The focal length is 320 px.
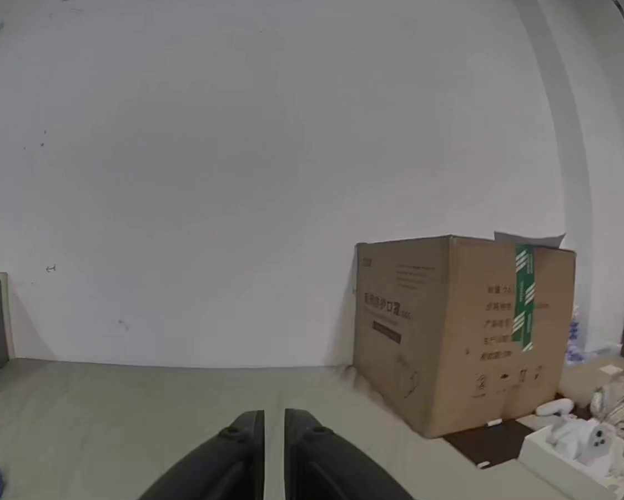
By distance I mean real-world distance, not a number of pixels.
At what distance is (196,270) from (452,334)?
89.1 centimetres

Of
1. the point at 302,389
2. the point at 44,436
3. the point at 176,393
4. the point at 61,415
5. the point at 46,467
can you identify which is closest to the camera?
the point at 46,467

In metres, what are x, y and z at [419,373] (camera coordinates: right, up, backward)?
(0.284, -0.309, -0.746)

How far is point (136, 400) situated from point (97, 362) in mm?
439

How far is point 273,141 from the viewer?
3.935 ft

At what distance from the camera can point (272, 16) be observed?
121.0cm

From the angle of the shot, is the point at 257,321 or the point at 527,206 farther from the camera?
the point at 527,206

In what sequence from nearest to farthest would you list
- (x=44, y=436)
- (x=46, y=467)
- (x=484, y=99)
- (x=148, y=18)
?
(x=46, y=467), (x=44, y=436), (x=148, y=18), (x=484, y=99)

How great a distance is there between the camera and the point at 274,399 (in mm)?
874

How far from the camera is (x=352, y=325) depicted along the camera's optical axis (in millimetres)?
1260

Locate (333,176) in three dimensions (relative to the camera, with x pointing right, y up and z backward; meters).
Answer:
(0.089, 0.293, -1.251)

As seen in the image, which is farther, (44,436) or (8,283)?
(8,283)

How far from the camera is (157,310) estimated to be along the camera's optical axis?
1082 mm

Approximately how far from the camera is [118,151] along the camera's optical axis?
105.6 cm

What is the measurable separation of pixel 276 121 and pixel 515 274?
99.6 cm

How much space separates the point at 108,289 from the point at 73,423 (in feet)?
1.942

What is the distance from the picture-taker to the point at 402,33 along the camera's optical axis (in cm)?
135.1

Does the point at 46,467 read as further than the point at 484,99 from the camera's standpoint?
No

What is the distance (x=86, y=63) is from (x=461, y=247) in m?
1.601

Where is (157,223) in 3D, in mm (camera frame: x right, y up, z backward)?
(-576, 112, -1092)

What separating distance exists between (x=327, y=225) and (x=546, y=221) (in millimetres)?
1358

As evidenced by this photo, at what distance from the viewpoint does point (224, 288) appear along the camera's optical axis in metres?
1.146

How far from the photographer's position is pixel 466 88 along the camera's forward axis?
55.89 inches
